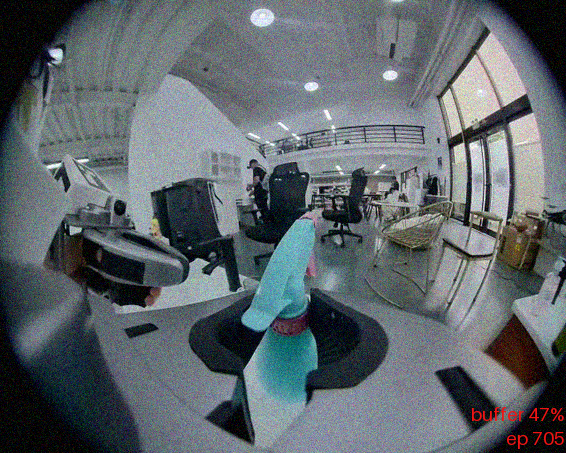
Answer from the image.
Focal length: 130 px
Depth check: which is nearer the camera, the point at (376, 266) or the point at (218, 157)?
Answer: The point at (376, 266)
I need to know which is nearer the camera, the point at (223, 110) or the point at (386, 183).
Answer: The point at (223, 110)
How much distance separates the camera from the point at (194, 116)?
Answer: About 6.3 ft
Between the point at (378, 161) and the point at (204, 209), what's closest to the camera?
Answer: The point at (204, 209)
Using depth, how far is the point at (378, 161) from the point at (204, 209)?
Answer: About 20.5 ft
